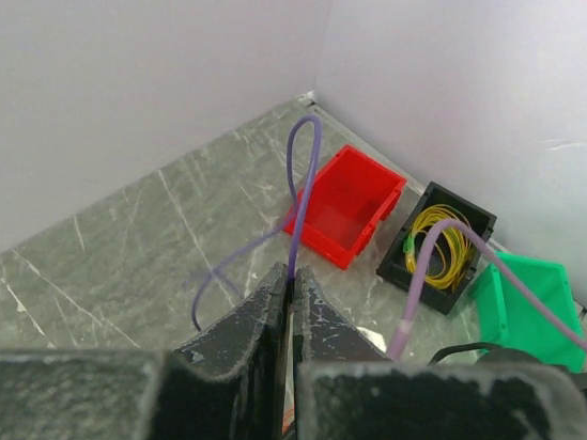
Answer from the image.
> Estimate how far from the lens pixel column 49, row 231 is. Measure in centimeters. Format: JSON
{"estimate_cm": 68.6}
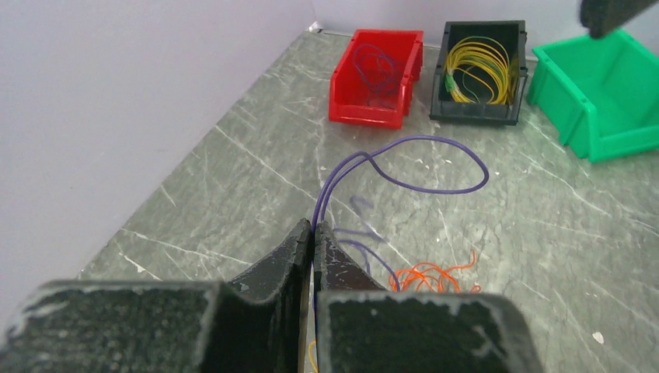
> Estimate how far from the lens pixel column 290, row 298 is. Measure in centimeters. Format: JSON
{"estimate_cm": 7.0}
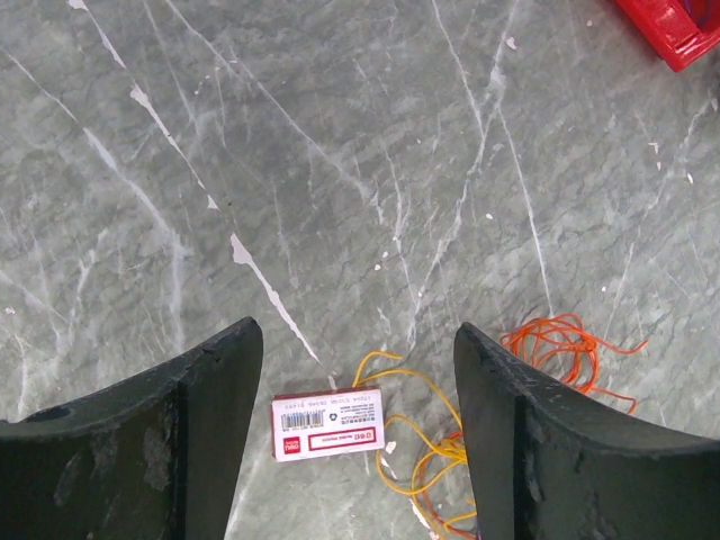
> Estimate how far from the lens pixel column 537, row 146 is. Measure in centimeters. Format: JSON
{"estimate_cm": 37.1}
